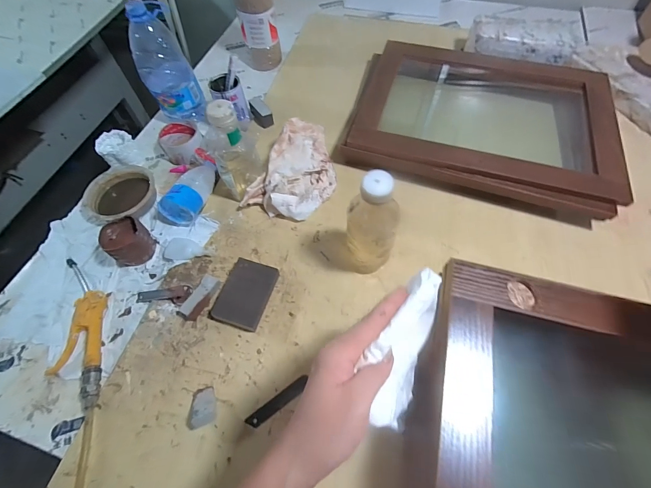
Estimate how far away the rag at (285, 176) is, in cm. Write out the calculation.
Endpoints: (321, 126), (269, 216)
True span ≈ 19.4 cm
Apparent span = √((321 - 269)² + (216 - 126)²) = 104 px
Focal length ≈ 330 px
Depth = focal length · true span / apparent span = 330 · 19.4 / 104 = 61.6 cm
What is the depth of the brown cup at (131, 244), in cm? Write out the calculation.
Endpoints: (108, 223), (146, 263)
True span ≈ 9.3 cm
Apparent span = √((146 - 108)² + (263 - 223)²) = 55 px
Depth = focal length · true span / apparent span = 330 · 9.3 / 55 = 55.8 cm
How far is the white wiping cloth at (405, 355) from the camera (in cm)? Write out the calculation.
Endpoints: (425, 268), (380, 427)
True span ≈ 14.8 cm
Apparent span = √((425 - 380)² + (427 - 268)²) = 165 px
Depth = focal length · true span / apparent span = 330 · 14.8 / 165 = 29.6 cm
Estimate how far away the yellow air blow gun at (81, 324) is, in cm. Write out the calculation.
Endpoints: (67, 259), (85, 412)
True span ≈ 23.4 cm
Apparent span = √((85 - 67)² + (412 - 259)²) = 154 px
Depth = focal length · true span / apparent span = 330 · 23.4 / 154 = 50.1 cm
